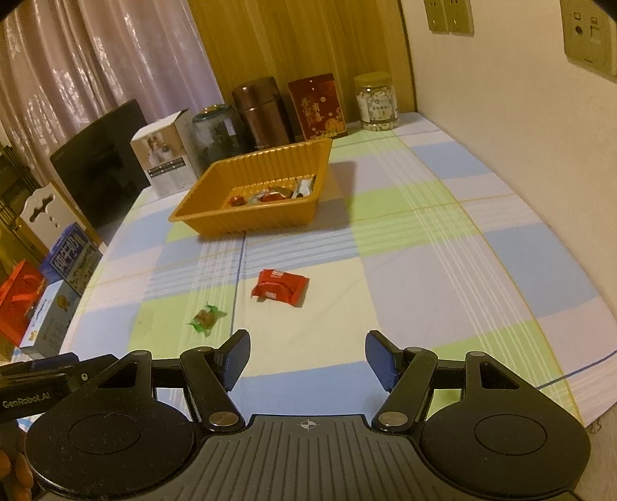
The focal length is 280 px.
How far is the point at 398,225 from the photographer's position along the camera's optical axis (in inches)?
15.82

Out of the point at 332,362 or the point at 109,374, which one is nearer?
the point at 109,374

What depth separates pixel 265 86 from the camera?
0.564 m

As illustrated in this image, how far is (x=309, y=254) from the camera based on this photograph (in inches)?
15.92

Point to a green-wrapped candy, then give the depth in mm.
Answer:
[206, 318], 355 mm

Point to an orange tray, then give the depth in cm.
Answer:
(216, 224), 46.7 cm

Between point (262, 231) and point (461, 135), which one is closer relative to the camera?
point (262, 231)

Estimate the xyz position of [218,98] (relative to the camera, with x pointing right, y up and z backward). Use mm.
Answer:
(-487, 901, -1314)

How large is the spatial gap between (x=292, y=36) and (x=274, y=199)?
0.457 meters

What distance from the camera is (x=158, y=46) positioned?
3.478ft

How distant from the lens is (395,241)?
0.381 m

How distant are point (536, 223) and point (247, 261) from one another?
449 mm

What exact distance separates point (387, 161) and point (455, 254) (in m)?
0.279

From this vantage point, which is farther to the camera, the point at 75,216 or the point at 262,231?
the point at 75,216

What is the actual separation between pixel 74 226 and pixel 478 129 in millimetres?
1273

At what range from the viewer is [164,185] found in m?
0.664

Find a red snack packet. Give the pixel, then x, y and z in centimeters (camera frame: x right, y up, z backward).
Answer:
[280, 286], at (-3.5, -2.5, -34.7)

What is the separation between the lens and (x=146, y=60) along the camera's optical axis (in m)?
1.095

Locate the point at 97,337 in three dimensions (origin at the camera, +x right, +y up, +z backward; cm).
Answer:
(-36.5, -12.3, -39.1)

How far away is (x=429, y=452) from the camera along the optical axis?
4.5 centimetres
